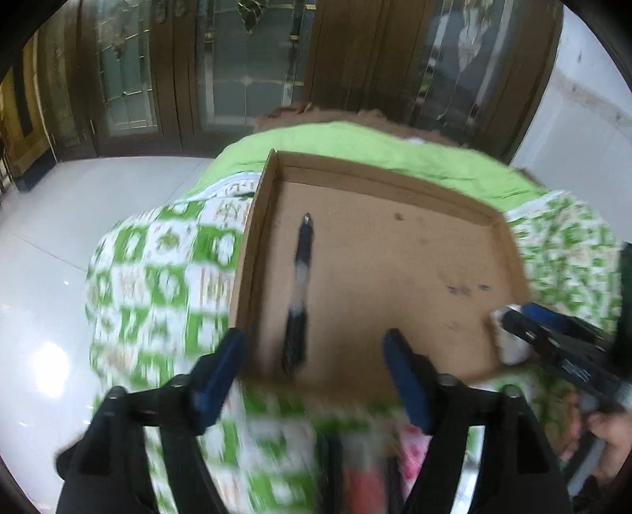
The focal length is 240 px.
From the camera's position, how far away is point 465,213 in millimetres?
266

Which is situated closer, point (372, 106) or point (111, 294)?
point (111, 294)

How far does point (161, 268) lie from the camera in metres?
0.173

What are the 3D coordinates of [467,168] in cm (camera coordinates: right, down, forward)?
(24.3, -15.6, 30.7)

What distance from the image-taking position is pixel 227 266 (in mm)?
188

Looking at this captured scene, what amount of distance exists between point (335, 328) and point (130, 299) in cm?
18.6

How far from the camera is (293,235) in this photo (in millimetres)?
215

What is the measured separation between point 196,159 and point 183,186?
23.2cm

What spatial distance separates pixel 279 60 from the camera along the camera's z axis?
704 mm

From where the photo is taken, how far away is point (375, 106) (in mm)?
804

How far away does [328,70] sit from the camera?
71.1 centimetres

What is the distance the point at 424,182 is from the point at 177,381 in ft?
0.905

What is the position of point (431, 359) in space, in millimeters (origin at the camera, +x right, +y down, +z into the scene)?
(101, 80, 180)

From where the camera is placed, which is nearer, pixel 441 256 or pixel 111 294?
pixel 111 294

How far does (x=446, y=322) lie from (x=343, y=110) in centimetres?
94.2

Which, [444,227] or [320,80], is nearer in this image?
[444,227]

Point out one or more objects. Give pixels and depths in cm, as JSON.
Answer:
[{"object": "pen", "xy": [299, 293], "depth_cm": 19.0}]

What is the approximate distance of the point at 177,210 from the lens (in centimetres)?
19.5
